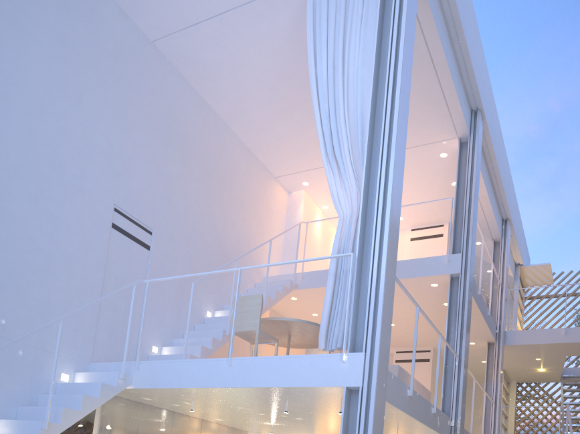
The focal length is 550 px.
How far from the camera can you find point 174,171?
14.8 feet

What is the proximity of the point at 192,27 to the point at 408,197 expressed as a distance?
257 centimetres

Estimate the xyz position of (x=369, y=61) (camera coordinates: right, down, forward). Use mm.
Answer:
(427, -770, 3458)

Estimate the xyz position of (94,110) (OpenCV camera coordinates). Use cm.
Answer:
(-121, -61, 392)

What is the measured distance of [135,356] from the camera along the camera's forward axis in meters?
3.73

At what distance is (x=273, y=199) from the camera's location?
19.0 ft

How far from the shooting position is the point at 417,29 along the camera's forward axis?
422 centimetres

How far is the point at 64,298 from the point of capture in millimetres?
3337

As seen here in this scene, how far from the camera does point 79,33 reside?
13.0 feet

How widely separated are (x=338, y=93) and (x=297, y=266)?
2418 millimetres

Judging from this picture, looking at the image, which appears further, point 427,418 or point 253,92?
point 253,92

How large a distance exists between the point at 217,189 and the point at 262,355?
150cm

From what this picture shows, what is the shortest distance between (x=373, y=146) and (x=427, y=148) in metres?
2.23

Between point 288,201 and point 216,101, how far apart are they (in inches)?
53.5

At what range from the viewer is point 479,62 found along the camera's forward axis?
16.4 feet

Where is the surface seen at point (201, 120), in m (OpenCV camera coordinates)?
(-0.70, -0.70, 4.92)

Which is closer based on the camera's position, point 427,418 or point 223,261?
point 427,418

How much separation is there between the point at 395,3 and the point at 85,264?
222cm

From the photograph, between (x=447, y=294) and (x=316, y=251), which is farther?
(x=316, y=251)

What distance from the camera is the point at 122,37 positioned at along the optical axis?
169 inches

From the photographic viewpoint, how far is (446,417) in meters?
3.81

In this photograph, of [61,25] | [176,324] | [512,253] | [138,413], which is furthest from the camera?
[512,253]

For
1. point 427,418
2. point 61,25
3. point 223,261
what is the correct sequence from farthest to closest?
point 223,261 > point 61,25 > point 427,418
